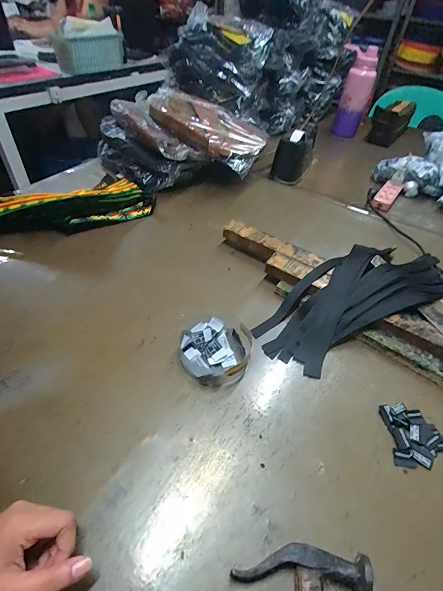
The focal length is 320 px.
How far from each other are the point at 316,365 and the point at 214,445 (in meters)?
0.179

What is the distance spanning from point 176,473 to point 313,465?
0.498ft

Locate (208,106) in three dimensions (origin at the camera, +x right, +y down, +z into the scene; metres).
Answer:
(-0.033, -0.470, 0.798)

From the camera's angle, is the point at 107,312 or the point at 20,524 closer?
the point at 20,524

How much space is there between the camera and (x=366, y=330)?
0.482 meters

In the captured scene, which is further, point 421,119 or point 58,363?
point 421,119

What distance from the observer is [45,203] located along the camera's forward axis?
594 mm

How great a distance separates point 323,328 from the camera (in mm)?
473

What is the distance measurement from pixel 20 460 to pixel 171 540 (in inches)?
7.44

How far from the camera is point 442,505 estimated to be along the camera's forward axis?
34.5 centimetres

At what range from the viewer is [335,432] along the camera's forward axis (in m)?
0.390

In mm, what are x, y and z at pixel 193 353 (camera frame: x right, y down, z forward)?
(-38, 78, 435)

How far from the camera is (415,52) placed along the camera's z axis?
200.3 centimetres

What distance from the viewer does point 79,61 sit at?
58.13 inches

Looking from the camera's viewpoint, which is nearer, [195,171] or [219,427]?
[219,427]

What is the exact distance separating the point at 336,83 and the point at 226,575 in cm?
145.5

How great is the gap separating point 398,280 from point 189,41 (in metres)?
0.856

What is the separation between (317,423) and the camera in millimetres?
395

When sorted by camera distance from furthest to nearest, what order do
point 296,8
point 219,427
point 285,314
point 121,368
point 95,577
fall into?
point 296,8, point 285,314, point 121,368, point 219,427, point 95,577

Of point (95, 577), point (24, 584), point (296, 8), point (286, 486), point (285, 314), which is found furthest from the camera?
point (296, 8)

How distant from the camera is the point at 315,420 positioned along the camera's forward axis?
39.7cm

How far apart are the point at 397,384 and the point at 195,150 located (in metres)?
0.599

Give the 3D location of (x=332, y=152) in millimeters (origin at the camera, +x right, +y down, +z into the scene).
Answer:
(425, -548, 1231)
